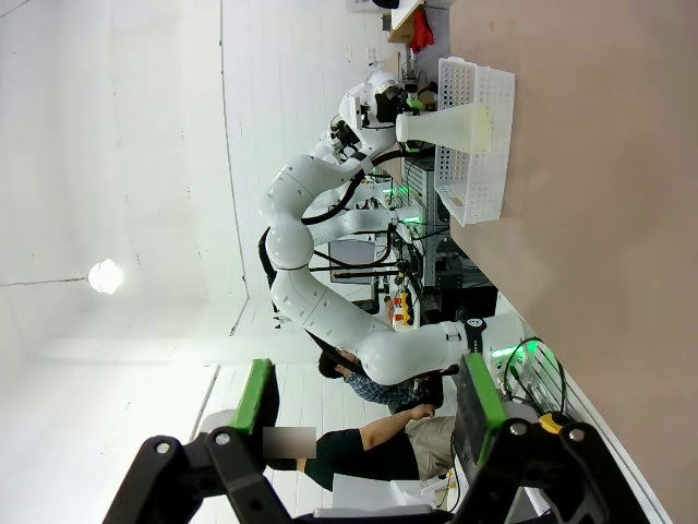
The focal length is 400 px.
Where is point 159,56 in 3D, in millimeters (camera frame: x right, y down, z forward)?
(-2077, -2288, 3532)

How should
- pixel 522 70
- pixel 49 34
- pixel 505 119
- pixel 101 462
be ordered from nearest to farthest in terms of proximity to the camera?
pixel 522 70
pixel 505 119
pixel 101 462
pixel 49 34

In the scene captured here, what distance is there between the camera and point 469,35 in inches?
27.78

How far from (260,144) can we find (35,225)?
2.729m

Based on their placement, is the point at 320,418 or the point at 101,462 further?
the point at 320,418

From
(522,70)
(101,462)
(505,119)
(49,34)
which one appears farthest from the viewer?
(49,34)

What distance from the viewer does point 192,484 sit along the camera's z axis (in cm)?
9.0

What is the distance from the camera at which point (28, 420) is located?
2430 mm

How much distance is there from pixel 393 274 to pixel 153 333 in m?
2.912

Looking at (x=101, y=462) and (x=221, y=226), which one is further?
(x=221, y=226)

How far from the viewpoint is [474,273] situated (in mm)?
2233

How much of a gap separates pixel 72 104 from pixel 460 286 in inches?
171.60

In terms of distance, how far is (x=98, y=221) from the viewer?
12.915ft

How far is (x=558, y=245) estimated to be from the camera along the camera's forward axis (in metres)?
0.495

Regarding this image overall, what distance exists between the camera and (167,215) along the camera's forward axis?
4.215 m

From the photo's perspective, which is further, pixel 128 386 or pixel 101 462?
pixel 128 386

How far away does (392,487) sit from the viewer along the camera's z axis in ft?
4.098

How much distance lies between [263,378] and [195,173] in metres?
4.504

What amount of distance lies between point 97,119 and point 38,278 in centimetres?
188.2

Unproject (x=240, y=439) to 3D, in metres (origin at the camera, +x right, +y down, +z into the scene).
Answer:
(-0.029, 0.046, 0.095)

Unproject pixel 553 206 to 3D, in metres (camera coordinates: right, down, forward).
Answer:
(0.285, -0.084, 0.503)

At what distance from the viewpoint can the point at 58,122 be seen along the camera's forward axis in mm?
3389

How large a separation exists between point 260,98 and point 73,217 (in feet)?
8.458
